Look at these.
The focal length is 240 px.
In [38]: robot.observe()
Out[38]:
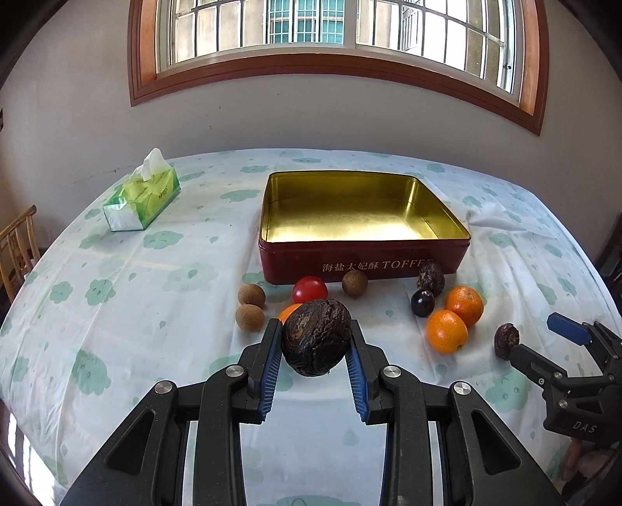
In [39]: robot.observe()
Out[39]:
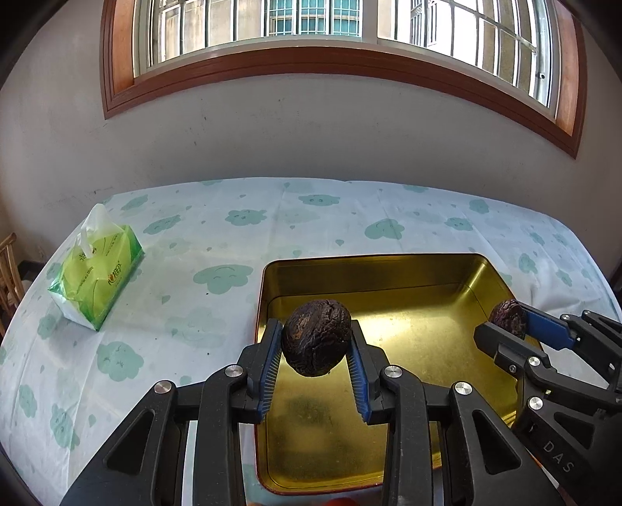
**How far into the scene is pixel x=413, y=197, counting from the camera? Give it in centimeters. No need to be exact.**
41 cm

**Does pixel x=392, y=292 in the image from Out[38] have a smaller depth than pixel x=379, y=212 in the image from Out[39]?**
yes

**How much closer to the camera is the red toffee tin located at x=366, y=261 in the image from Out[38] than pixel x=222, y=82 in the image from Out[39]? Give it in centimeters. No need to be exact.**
18 cm

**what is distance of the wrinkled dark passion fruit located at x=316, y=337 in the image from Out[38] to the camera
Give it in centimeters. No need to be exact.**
10 cm

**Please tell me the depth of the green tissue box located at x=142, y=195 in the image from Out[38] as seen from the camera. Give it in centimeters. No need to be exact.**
30 cm

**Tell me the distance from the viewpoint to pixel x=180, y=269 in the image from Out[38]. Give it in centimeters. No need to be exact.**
25 cm

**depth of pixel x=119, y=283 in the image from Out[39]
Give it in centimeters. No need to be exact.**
22 cm

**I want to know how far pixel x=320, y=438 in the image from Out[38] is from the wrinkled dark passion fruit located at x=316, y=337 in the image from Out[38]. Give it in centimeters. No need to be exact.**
10 cm

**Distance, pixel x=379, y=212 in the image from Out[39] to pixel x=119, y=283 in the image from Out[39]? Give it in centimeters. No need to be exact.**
39 cm

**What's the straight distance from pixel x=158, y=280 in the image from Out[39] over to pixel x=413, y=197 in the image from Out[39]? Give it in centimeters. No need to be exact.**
44 cm

